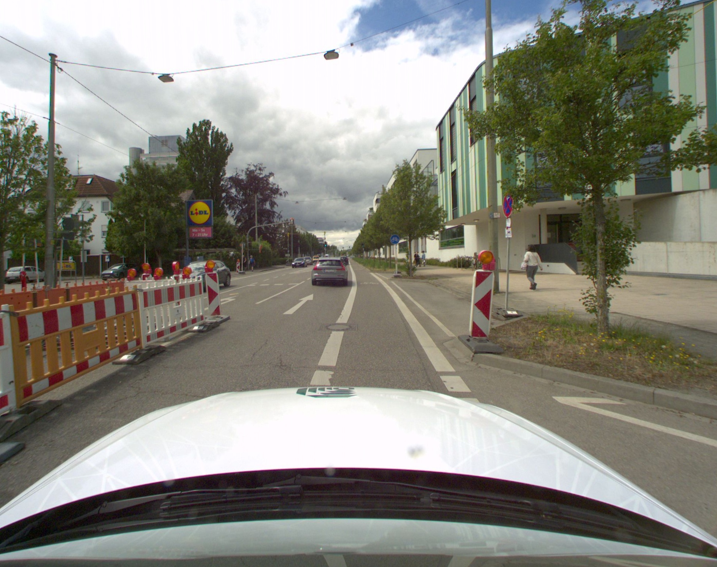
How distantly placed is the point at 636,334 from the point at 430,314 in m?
4.08

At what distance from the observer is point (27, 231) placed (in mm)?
13529

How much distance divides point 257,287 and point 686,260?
17605 mm

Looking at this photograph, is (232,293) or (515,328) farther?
(232,293)

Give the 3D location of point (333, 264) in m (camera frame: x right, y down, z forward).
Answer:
(-1.30, -0.95, 17.28)

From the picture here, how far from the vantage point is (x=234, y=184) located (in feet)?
217

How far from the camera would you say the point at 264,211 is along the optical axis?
208 ft

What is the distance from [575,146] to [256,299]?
10011 millimetres

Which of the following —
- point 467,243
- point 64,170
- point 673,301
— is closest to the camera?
point 673,301

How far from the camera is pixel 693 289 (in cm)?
1099

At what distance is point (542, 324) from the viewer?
6976mm

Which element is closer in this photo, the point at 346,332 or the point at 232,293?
the point at 346,332

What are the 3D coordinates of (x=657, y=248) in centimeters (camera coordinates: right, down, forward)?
(1202, -150, 1585)

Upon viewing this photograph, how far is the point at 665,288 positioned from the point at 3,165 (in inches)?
938

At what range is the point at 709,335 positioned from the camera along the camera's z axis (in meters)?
6.11

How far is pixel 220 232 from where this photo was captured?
41.3 m

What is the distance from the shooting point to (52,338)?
3.63 m

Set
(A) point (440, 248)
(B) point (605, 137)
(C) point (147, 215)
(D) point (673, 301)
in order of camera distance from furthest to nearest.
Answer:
(A) point (440, 248)
(C) point (147, 215)
(D) point (673, 301)
(B) point (605, 137)

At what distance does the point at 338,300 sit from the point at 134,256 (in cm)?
2719

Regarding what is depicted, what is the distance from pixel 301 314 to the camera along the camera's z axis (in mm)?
8898

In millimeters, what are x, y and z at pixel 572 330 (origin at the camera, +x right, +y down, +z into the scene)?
(3405, 720, 6241)

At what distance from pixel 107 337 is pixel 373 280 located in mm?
18297

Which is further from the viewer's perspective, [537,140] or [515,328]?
[515,328]
